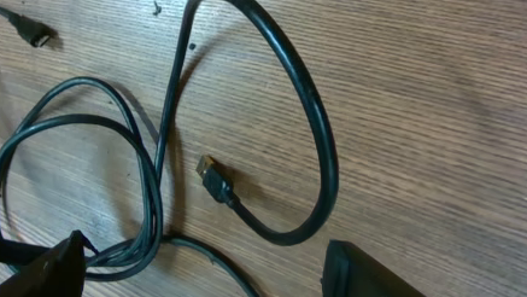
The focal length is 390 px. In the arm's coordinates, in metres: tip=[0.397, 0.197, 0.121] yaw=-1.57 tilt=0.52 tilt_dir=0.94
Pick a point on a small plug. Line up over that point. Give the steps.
Small plug: at (217, 182)
Where the gripper would land: (311, 151)
Offset right in the picture ≈ -0.050 m
Offset up in the picture ≈ -0.021 m
Picture right, in the arm's axes = (cos(yaw), sin(yaw)) = (cos(-1.57), sin(-1.57)) = (0.001, -1.000)
Picture up, in the arm's axes = (-sin(yaw), cos(yaw)) = (1.000, 0.001)
Move = offset right × picture right + offset up × picture up = -0.050 × (0.001, -1.000) + (-0.021) × (1.000, 0.001) = (-0.021, 0.050) m
New position = tip + move = (0.397, 0.197) + (-0.021, 0.050) = (0.376, 0.247) m
Length of the move = √((-0.021)² + 0.050²) = 0.054 m
Lined up already (within 0.02 m)? 0.054 ≥ 0.02, so no
